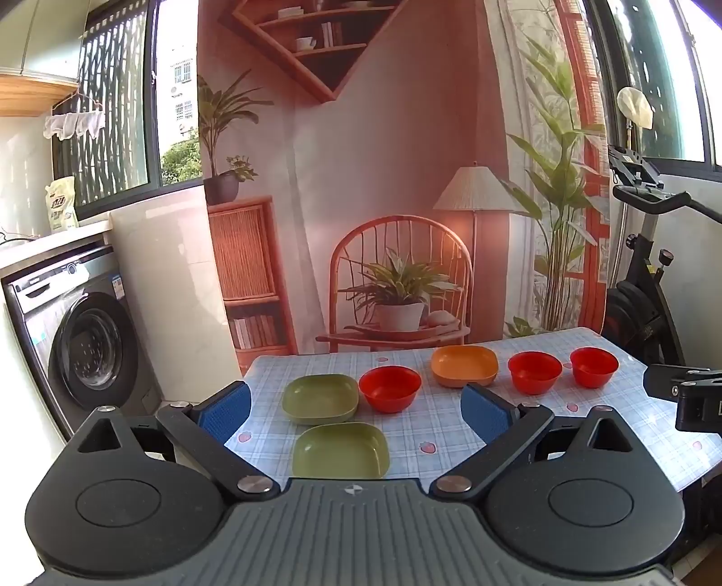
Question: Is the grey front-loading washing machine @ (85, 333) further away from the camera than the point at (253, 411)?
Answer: yes

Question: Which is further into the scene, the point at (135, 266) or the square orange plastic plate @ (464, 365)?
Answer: the point at (135, 266)

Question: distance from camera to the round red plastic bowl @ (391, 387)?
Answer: 0.659 metres

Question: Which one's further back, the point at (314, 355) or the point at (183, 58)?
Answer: the point at (183, 58)

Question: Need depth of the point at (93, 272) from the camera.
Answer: 1.069 metres

